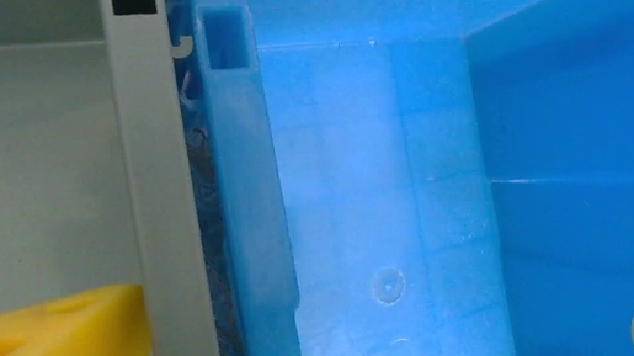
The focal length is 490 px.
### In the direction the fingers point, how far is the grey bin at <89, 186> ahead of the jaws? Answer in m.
0.075 meters.

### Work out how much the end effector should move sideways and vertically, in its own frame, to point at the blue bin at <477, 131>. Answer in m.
0.042 meters to the right, 0.033 meters down.

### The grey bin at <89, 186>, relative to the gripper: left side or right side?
Left.

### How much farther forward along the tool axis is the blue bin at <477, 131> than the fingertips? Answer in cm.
15.1 centimeters.

